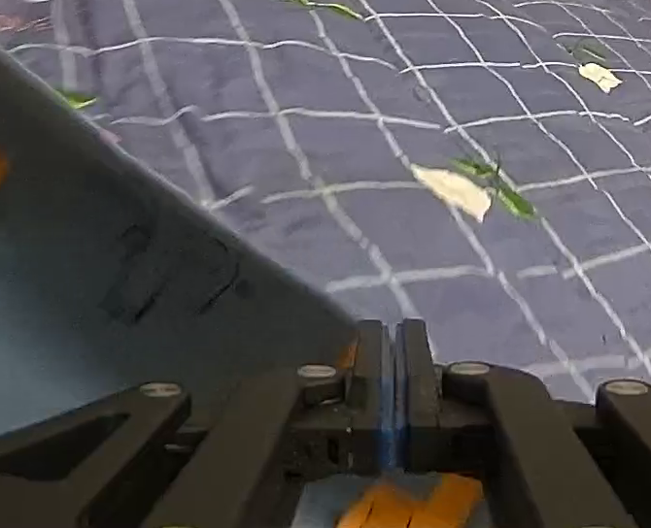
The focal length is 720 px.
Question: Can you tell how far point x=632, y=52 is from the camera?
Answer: 673 mm.

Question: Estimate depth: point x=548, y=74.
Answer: 563 mm.

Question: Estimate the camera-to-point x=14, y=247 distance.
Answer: 261 mm.

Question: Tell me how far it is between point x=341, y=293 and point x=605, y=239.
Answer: 194 mm.

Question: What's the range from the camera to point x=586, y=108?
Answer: 544 mm.

